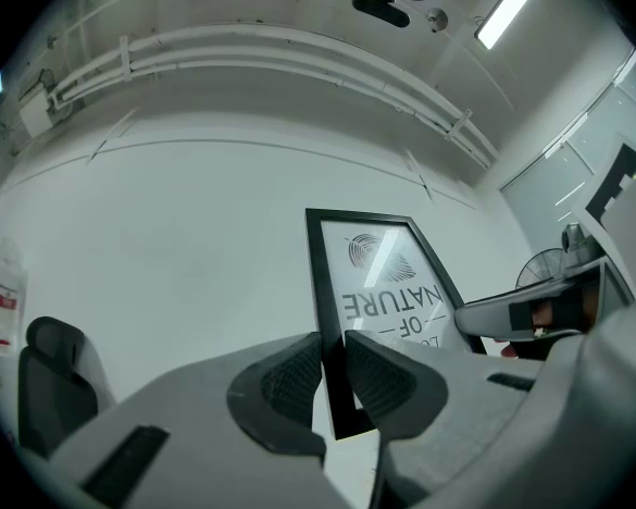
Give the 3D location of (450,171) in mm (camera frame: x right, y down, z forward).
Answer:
(1628, -1031, 1534)

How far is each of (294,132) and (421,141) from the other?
1536 millimetres

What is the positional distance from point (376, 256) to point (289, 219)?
1.724 ft

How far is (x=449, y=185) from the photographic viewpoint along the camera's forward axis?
1302 millimetres

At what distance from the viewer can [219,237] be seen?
0.531 meters

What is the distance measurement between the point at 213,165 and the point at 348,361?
88.9 cm

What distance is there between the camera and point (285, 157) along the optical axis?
0.778 meters

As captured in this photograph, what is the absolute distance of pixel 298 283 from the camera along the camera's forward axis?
0.545 meters

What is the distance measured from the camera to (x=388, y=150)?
1174mm

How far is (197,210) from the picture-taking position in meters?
0.544

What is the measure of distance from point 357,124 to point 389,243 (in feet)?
5.296

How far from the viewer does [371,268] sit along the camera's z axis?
15.0cm

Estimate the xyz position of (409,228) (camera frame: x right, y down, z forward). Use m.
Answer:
(0.118, -0.033, 0.192)

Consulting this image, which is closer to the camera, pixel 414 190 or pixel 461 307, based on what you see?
pixel 461 307

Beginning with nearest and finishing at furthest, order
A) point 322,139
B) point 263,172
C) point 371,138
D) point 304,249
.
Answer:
point 304,249, point 263,172, point 322,139, point 371,138

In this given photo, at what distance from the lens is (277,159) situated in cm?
75.7

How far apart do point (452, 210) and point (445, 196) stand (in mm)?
152

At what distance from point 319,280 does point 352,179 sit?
2.788 feet

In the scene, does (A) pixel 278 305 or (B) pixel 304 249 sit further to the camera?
(B) pixel 304 249

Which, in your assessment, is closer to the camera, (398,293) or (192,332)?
(398,293)

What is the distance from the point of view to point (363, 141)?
3.625ft

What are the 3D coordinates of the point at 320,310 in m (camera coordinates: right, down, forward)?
(0.001, 0.043, 0.122)

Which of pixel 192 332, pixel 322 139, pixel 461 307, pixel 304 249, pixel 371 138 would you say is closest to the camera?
pixel 461 307
